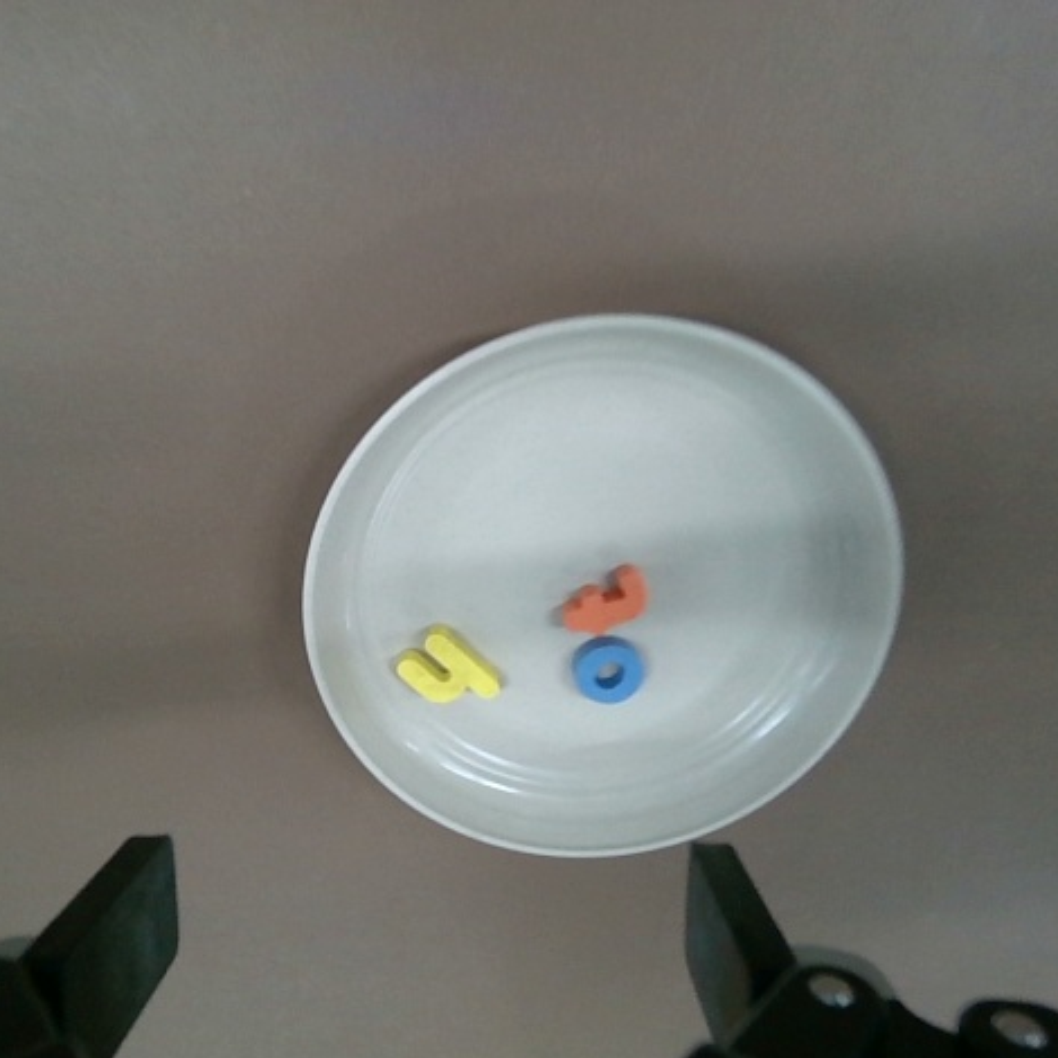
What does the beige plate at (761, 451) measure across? That'd be about 7.7 in.
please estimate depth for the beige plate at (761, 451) I'd say 11.3 in.
